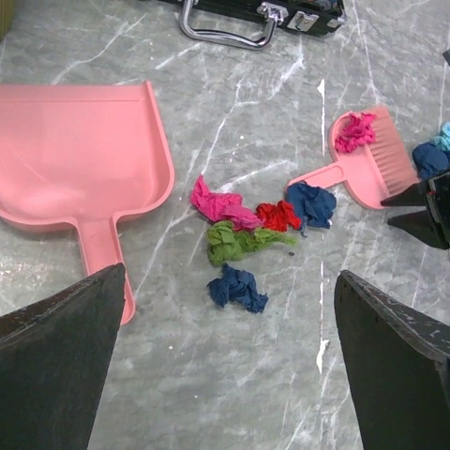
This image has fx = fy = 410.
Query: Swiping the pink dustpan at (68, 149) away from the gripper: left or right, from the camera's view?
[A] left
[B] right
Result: [A]
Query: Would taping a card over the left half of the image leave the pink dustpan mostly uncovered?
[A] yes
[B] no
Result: [B]
